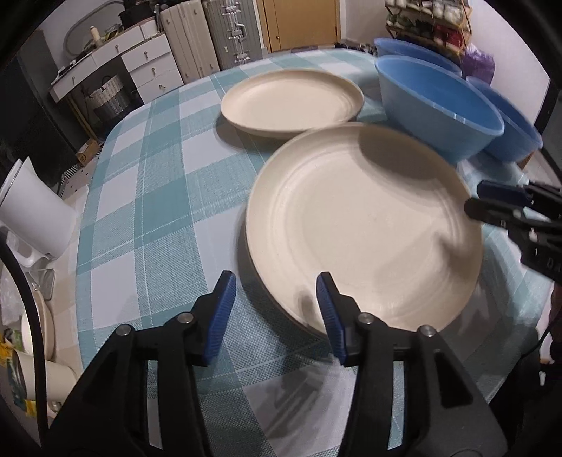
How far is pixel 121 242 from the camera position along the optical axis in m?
0.222

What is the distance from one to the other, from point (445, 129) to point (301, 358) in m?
0.264

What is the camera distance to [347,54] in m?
0.491

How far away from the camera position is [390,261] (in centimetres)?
16.9

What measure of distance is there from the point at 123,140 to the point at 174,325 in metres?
0.462

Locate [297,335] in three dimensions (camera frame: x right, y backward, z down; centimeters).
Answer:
(2.0, -15.4, 9.3)

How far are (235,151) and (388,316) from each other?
10.11 inches

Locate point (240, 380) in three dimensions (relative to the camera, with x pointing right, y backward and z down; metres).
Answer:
(-0.026, -0.137, 0.130)

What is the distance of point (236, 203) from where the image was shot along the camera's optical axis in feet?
0.753

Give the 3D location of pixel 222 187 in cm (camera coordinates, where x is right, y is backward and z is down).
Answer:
(-5.9, -24.4, -3.7)

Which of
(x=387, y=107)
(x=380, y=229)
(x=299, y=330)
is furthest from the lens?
(x=387, y=107)

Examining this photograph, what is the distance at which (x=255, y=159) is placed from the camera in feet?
0.859

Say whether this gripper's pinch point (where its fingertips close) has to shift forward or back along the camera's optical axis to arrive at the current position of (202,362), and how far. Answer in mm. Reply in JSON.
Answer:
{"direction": "back", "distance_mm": 70}

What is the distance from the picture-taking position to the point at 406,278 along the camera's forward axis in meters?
0.156

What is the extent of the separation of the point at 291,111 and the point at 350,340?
0.326m

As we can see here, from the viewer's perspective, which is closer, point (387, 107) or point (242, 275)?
point (242, 275)

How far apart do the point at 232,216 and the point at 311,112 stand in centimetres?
21.2

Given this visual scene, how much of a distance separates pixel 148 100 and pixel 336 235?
205.1 cm

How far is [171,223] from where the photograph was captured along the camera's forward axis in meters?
0.226

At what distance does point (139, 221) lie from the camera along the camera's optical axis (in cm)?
23.5

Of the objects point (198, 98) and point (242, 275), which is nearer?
point (242, 275)

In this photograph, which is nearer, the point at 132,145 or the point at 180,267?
the point at 180,267

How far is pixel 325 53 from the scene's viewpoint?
494mm

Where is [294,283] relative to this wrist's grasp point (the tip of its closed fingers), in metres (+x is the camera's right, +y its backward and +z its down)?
(0.017, -0.032, 0.016)

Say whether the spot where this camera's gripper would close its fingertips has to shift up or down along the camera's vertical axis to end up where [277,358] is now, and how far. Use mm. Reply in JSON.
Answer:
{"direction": "down", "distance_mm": 76}

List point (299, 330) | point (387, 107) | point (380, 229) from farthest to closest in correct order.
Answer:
1. point (387, 107)
2. point (380, 229)
3. point (299, 330)

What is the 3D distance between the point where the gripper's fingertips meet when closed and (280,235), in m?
0.062
